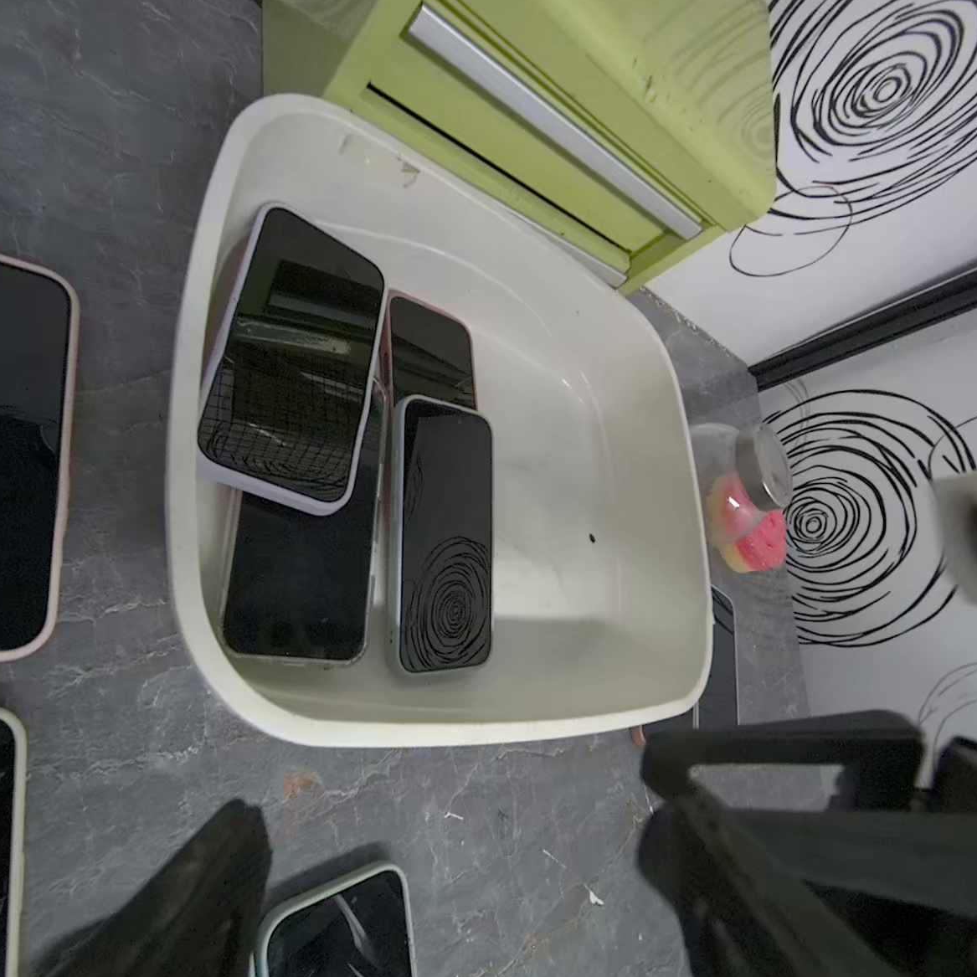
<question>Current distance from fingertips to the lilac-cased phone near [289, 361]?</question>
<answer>Looks like 0.234m.</answer>
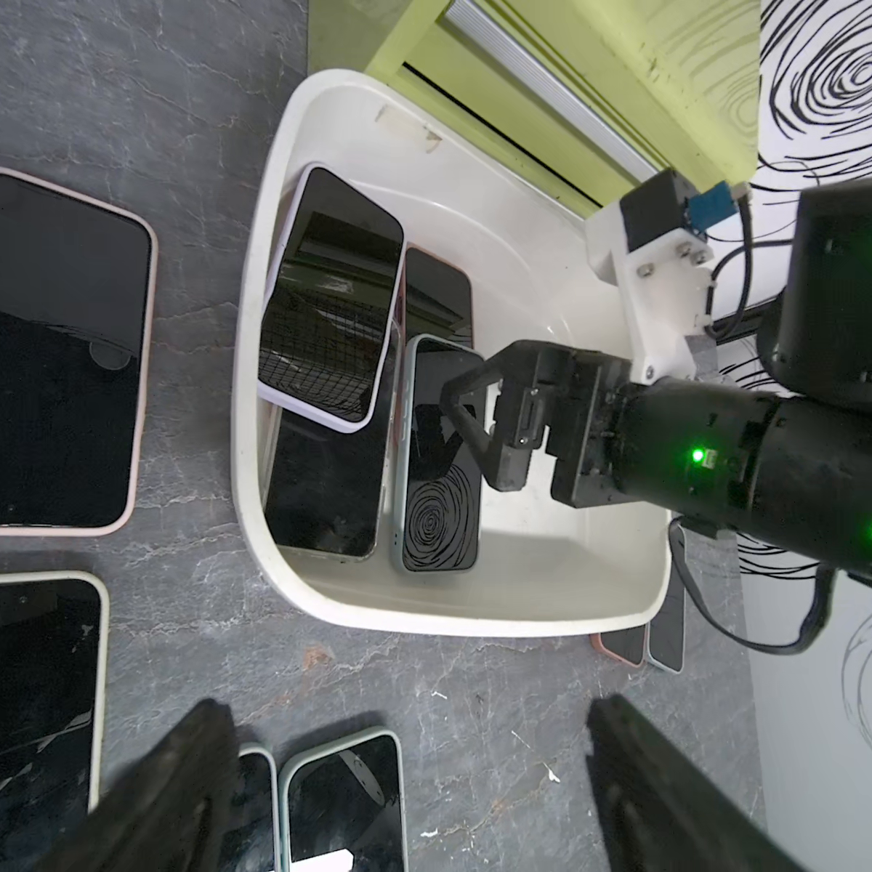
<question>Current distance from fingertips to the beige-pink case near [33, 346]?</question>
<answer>Looks like 0.222m.</answer>
